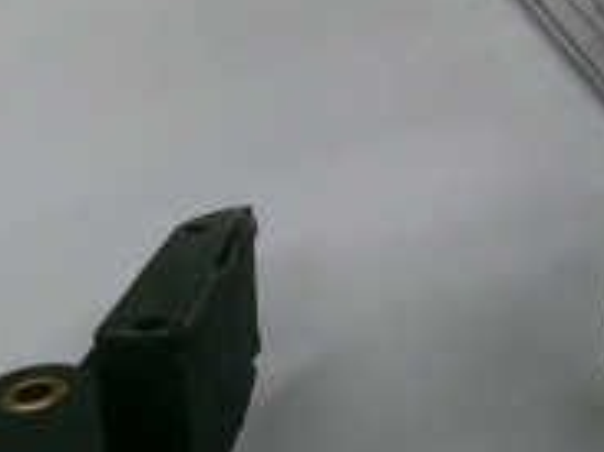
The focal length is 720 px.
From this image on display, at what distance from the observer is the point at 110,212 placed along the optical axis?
141 mm

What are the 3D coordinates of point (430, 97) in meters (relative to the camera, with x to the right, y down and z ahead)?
(0.027, -0.027, 0.149)

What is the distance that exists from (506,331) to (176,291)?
0.215 feet

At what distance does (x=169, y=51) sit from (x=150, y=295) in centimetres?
10.4

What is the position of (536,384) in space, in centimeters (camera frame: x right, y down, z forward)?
(3.8, 2.5, 11.2)

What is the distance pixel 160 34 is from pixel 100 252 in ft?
0.193

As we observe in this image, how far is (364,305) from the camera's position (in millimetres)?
124

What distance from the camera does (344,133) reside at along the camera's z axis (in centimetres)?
14.6

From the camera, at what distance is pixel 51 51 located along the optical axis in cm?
16.9

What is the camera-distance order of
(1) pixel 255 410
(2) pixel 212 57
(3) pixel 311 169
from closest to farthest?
(1) pixel 255 410 → (3) pixel 311 169 → (2) pixel 212 57

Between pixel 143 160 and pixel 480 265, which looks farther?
pixel 143 160

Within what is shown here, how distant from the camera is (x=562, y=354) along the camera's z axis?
114 mm

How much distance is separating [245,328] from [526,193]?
0.224 feet

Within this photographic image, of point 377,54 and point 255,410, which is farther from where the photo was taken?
point 377,54

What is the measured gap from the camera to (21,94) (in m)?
0.162

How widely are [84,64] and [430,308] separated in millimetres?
97

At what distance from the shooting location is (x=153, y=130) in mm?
152

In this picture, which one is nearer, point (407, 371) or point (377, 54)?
point (407, 371)

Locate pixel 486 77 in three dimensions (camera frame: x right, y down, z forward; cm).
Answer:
(4.0, -3.2, 15.1)

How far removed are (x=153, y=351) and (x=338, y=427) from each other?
0.178ft

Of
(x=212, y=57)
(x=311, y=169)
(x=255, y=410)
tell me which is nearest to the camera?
(x=255, y=410)

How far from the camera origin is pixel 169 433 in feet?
0.221

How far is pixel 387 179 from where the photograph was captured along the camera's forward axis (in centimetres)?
13.8
